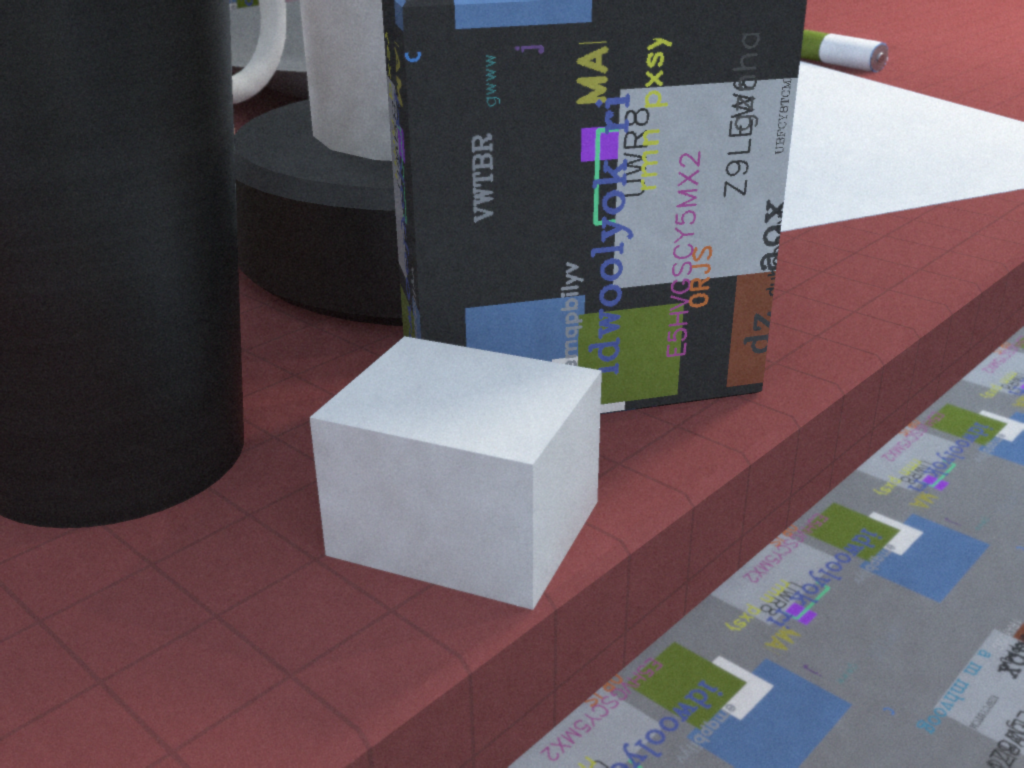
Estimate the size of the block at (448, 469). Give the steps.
True size ≈ 5.1 cm
Edges: (313, 446), (596, 495)
Size in the image = √((596 - 313)² + (495 - 446)²) = 287 px
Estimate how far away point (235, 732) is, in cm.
14.1
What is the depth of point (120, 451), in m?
0.18
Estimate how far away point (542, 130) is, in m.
0.18
